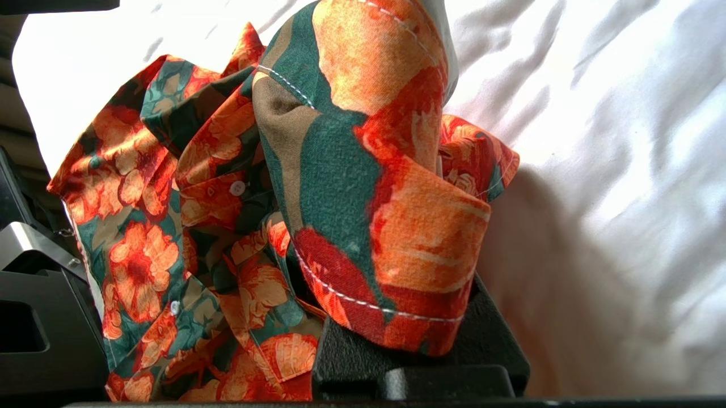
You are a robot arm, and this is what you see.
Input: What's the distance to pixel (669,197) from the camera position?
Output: It's 0.204 meters away.
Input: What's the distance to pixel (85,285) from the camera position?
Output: It's 0.464 meters away.
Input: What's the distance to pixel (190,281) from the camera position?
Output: It's 0.339 meters away.
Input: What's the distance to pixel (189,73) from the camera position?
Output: It's 0.352 meters away.
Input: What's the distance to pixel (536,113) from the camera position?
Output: It's 0.243 meters away.
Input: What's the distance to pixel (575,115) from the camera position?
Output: It's 0.233 meters away.
